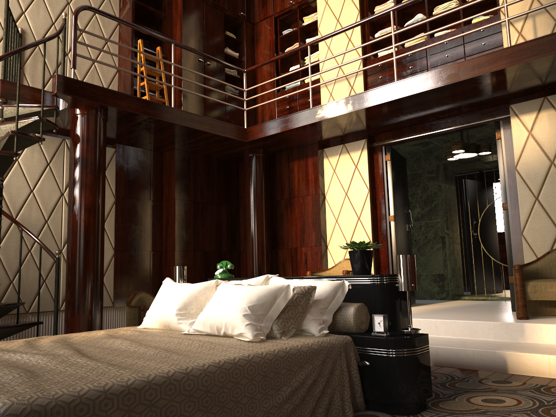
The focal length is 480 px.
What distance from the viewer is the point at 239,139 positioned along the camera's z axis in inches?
216

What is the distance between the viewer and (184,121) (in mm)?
4923

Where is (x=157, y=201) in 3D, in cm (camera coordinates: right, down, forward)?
(-146, -8, 580)

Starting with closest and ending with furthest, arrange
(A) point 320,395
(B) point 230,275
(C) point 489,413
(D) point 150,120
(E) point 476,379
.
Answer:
(A) point 320,395
(C) point 489,413
(E) point 476,379
(B) point 230,275
(D) point 150,120

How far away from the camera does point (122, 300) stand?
210 inches

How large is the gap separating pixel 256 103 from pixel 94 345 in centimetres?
492

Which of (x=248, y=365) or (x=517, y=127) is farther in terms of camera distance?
(x=517, y=127)

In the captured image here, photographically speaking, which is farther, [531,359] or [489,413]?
[531,359]

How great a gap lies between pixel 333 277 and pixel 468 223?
13.9 ft

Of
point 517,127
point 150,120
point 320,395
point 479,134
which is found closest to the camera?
point 320,395

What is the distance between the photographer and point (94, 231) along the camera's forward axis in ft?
13.7

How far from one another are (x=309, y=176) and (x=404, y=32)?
6.37 ft

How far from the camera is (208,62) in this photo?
607 centimetres

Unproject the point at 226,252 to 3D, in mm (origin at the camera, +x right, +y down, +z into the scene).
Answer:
(-671, 572, 6227)

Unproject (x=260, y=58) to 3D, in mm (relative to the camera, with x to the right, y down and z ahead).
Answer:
(-237, -2070, 6662)

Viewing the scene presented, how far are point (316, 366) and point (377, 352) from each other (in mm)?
384

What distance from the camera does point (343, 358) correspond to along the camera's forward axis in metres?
2.27

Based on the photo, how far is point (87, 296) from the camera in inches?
160

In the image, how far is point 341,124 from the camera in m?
5.00

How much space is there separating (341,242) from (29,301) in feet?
10.7

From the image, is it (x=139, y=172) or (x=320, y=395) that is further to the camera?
(x=139, y=172)

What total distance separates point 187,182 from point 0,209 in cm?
227

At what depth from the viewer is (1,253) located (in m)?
4.46
